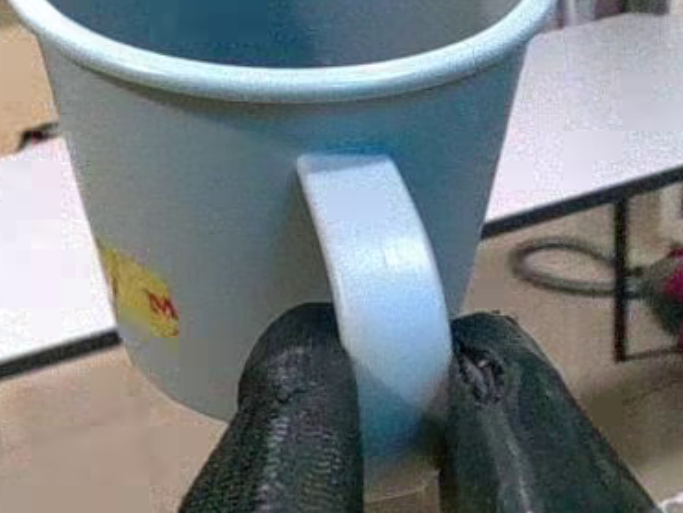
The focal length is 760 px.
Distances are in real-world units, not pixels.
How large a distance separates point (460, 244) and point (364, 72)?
0.047 meters

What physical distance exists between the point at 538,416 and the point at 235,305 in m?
0.054

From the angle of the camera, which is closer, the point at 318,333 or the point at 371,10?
the point at 318,333

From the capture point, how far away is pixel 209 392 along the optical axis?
0.130m

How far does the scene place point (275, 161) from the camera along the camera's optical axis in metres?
0.090

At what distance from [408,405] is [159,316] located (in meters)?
0.056

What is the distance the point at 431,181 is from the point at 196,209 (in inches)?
1.25

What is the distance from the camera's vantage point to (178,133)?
9.1cm

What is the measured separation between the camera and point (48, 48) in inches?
3.79

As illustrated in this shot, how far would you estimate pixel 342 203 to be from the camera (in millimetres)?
84

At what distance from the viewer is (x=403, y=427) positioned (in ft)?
0.265

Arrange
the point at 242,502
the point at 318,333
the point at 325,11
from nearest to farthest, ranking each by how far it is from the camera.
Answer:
1. the point at 242,502
2. the point at 318,333
3. the point at 325,11

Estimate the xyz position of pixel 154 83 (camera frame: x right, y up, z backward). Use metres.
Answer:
(-0.021, 0.019, -0.085)

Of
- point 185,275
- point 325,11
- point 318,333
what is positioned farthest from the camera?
point 325,11

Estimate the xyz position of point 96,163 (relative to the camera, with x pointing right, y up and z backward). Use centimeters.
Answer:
(-3.5, 1.3, -10.6)

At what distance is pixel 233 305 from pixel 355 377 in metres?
0.038

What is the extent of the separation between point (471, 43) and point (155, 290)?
0.060 metres

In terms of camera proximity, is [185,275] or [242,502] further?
[185,275]

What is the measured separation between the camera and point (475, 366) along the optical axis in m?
0.079

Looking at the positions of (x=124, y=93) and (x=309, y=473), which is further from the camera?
(x=124, y=93)

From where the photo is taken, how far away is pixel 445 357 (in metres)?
0.080

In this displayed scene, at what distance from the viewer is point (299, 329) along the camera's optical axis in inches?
3.24

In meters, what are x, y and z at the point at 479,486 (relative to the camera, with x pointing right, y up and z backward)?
(0.012, -0.020, -0.066)
